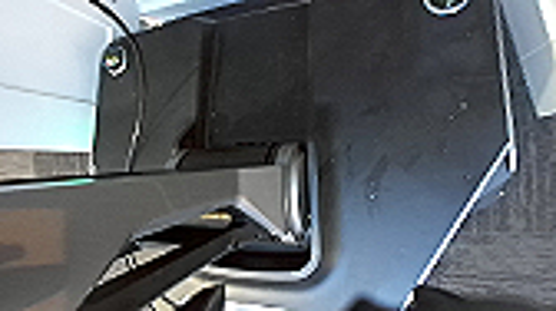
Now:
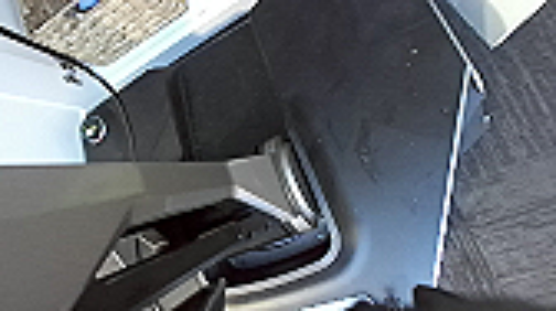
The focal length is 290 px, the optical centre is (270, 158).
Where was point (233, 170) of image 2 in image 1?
[242, 179]
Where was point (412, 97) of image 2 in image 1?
[441, 151]
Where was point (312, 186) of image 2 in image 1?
[311, 203]
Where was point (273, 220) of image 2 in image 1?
[264, 231]
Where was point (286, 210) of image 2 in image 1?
[279, 226]
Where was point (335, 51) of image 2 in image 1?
[384, 74]
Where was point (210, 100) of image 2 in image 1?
[239, 72]
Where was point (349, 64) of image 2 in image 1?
[392, 93]
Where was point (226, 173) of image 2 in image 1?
[235, 182]
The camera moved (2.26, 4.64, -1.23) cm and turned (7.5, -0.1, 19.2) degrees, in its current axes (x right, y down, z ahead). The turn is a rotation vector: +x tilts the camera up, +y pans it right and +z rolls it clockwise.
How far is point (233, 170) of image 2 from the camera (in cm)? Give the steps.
Match in image 1: (242, 179)
Lens distortion: small
Corrected for the turn = (242, 179) rotated by (-7.5, 0.1, -19.2) degrees = (257, 225)
Parallax in y = 225 - 170 = 55 px
Pixels from centre = 225 - 158 = 67 px
Depth = (focal length * move down - pixels from centre * move ahead) / parallax = (290 * 4.64 - 67 * (-1.23)) / 55 = (1345.6 - (-82.41)) / 55 = 1428.01 / 55 = 26.0 cm
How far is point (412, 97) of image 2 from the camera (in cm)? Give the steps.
Match in image 1: (441, 151)
Lens distortion: small
Corrected for the turn = (441, 151) rotated by (-7.5, 0.1, -19.2) degrees = (435, 133)
Parallax in y = 133 - 97 = 36 px
Pixels from centre = 133 - 158 = -25 px
Depth = (focal length * move down - pixels from centre * move ahead) / parallax = (290 * 4.64 - (-25) * (-1.23)) / 36 = (1345.6 - 30.75) / 36 = 1314.85 / 36 = 36.5 cm
